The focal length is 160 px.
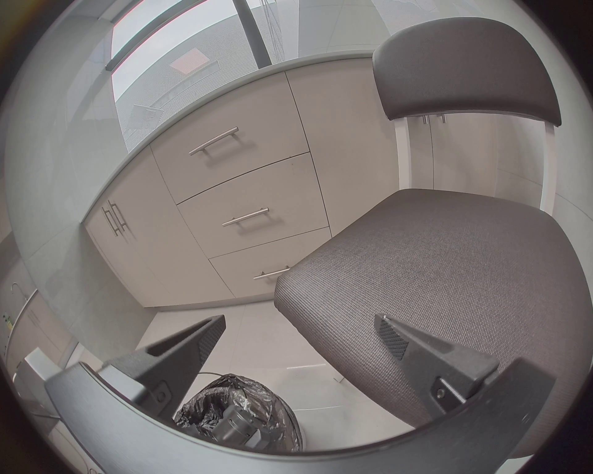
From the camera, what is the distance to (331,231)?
1.623ft

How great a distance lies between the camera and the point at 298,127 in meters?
0.347

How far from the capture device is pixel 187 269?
1.887 ft

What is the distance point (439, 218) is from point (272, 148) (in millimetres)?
381

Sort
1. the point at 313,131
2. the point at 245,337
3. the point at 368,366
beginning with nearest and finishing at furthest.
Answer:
the point at 368,366 < the point at 313,131 < the point at 245,337

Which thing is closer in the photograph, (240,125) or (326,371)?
(240,125)

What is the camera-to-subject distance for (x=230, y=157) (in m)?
0.379

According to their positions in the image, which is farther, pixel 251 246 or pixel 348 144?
pixel 251 246

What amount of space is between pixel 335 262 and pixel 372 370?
10.6 cm

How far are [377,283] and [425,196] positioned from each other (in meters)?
0.241

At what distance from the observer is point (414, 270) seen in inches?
4.61

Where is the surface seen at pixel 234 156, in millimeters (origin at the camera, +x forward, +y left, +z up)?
(379, 163, 213)

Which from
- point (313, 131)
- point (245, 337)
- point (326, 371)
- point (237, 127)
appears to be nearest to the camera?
point (237, 127)

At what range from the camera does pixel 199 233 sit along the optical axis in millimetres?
493

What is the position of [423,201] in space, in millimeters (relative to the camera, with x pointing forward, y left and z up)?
(227, -219, 63)

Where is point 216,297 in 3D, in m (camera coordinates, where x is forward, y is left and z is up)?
(0.656, 0.365, -0.271)

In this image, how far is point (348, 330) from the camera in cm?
9.8

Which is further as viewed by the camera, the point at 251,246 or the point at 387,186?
the point at 251,246

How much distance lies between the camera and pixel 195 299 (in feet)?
2.202

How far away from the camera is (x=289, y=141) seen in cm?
36.4

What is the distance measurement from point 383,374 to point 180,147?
0.582m

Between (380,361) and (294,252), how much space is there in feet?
1.524

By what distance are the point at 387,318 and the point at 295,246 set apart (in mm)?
449
